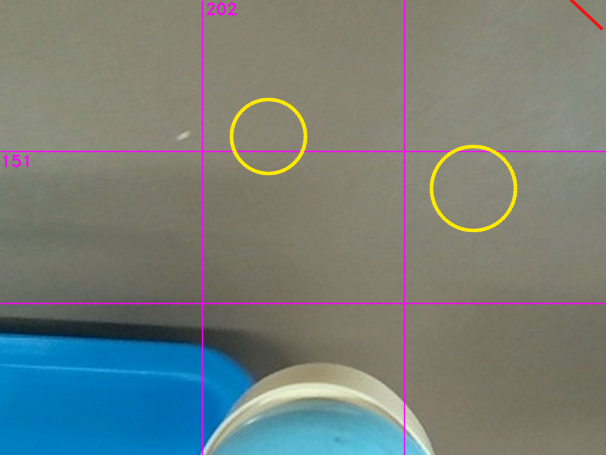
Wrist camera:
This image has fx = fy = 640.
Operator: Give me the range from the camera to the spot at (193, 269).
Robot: 29.8 cm.
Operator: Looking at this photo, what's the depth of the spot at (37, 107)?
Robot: 29.6 cm.
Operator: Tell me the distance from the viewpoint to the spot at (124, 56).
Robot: 29.2 cm.
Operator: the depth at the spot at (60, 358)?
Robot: 27.0 cm.
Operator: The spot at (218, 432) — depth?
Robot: 14.5 cm.
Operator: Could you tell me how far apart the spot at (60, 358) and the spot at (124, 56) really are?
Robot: 13.3 cm.
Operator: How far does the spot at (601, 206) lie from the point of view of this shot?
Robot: 28.5 cm.
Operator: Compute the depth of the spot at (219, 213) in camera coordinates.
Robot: 29.5 cm.
